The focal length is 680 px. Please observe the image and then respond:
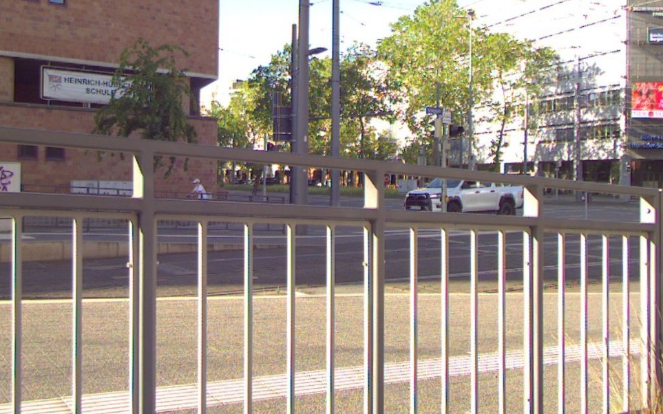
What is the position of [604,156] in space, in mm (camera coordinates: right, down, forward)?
(28151, -5230, 75090)

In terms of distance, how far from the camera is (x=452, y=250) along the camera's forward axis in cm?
1351

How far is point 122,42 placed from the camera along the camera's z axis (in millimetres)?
24782

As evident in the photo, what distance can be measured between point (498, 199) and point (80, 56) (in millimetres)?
18723

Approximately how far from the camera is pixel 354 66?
6180 centimetres

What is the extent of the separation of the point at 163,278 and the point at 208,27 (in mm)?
26768

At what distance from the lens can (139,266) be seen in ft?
32.7

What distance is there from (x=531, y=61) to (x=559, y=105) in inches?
489

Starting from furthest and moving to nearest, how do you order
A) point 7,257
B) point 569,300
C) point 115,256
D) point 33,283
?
point 115,256 → point 7,257 → point 33,283 → point 569,300

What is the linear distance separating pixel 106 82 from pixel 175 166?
5.20 metres

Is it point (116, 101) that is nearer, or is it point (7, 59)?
point (116, 101)

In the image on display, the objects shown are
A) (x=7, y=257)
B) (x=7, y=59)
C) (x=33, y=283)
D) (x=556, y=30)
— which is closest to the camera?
(x=33, y=283)

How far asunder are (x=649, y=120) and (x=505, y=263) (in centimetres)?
6627

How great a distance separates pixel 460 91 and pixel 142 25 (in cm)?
4035

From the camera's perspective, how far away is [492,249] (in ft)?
45.4

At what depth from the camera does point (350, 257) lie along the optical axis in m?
11.7

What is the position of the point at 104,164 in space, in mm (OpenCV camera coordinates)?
(-10476, -1894, 30066)

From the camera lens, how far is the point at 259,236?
14.0 meters

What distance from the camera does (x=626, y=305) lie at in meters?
6.66

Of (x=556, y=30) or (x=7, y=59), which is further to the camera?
(x=556, y=30)

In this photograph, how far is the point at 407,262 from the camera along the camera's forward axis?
37.0 feet

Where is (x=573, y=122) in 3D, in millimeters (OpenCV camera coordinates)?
(23430, -8137, 69900)

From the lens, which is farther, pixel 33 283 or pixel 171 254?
pixel 171 254
